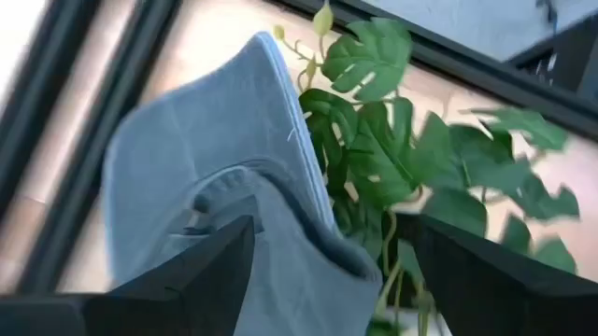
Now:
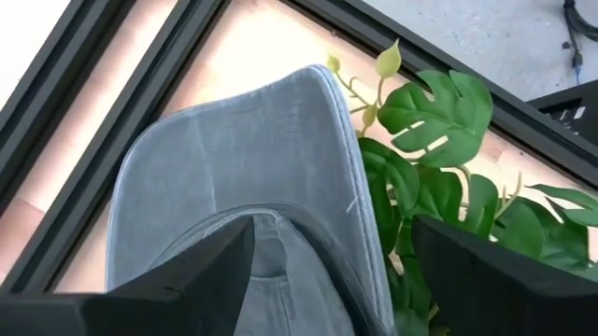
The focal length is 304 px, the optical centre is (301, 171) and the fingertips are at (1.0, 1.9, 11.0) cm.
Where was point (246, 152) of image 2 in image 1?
[216, 122]
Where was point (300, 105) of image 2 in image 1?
[254, 72]
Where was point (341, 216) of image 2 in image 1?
[289, 149]
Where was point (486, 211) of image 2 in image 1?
[406, 125]
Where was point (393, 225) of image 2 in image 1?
[342, 158]
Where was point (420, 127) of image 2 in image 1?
[352, 69]
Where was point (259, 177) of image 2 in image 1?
[230, 140]
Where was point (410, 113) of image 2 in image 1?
[344, 60]
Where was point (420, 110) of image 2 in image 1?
[352, 56]
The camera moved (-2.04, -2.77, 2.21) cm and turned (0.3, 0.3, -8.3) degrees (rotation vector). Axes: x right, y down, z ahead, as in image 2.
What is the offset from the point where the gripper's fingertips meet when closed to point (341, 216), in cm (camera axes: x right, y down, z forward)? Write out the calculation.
In image 1: (289, 149)
Lens distortion: small
With the camera's turn undone = (289, 149) rotated by (-0.3, -0.3, 8.3) degrees = (291, 149)
Disparity in y = 149 − 216 = -67 px
Pixels from centre = 149 − 171 = -22 px
Depth = (focal length × move down − pixels from centre × move ahead) ÷ disparity = (304 × (-2.77) − (-22) × 2.21) ÷ (-67) = (-842.08 − (-48.62)) ÷ (-67) = -793.46 ÷ (-67) = 11.8 cm
Right of the camera = (x − centre x) × depth ÷ focal length = (341 − 301) × 11.8 ÷ 304 = 1.6 cm
Down from the camera = (y − centre y) × depth ÷ focal length = (216 − 171) × 11.8 ÷ 304 = 1.7 cm
From the fingertips = (right, down, depth) − fingertips = (1.6, 1.7, 11.8) − (1.0, 1.9, 11.0) = (0.6, -0.2, 0.8) cm
If I closed now, would that point be between the fingertips? maybe
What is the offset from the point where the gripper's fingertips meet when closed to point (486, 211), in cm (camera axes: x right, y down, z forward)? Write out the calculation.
In image 1: (406, 125)
Lens distortion: small
With the camera's turn undone = (406, 125) rotated by (-0.3, -0.3, 8.3) degrees = (410, 142)
Disparity in x = 410 − 486 = -76 px
Pixels from centre = 410 − 301 = 109 px
Depth = (focal length × move right − pixels from centre × move ahead) ÷ disparity = (304 × (-2.04) − 109 × 2.21) ÷ (-76) = (-620.16 − 240.89) ÷ (-76) = -861.05 ÷ (-76) = 11.3 cm
Right of the camera = (x − centre x) × depth ÷ focal length = (486 − 301) × 11.3 ÷ 304 = 6.9 cm
Down from the camera = (y − centre y) × depth ÷ focal length = (211 − 171) × 11.3 ÷ 304 = 1.5 cm
From the fingertips = (right, down, depth) − fingertips = (6.9, 1.5, 11.3) − (1.0, 1.9, 11.0) = (5.9, -0.4, 0.3) cm
If I closed now, would that point be between the fingertips? no
